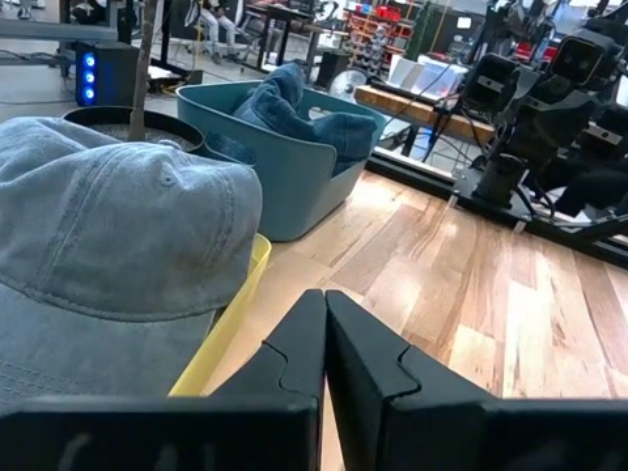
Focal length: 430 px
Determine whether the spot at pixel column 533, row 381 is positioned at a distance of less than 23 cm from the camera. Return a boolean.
False
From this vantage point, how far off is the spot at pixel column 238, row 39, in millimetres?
It's roughly 4676 mm from the lens.
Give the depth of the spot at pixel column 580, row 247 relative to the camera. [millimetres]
672 mm from the camera.
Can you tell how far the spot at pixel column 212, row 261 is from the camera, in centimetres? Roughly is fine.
25 cm, roughly.
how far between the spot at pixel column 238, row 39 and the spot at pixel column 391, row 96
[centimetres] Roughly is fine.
About 354 cm, straight-line.
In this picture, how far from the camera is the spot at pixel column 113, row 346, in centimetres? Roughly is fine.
21 cm from the camera.
